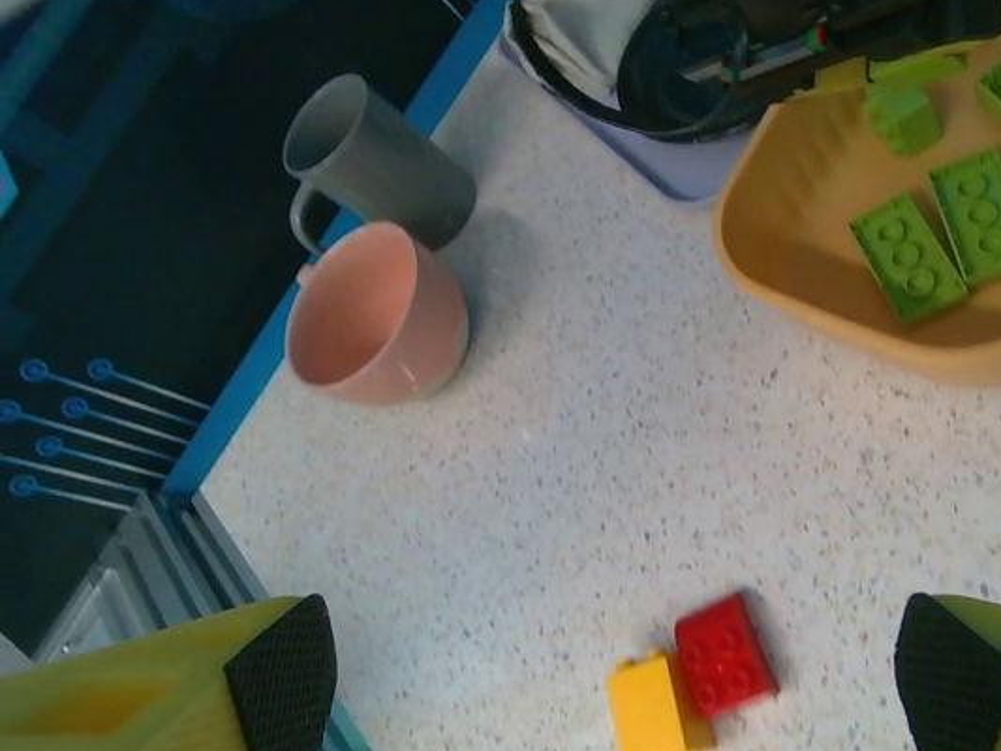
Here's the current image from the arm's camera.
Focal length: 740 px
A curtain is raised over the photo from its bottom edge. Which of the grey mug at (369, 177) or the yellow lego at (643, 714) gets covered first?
the yellow lego
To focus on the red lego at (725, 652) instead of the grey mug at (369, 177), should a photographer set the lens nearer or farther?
nearer
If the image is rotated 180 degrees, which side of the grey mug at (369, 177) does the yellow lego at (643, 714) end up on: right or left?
left
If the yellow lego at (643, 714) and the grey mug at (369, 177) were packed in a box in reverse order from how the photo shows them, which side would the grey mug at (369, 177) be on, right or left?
right
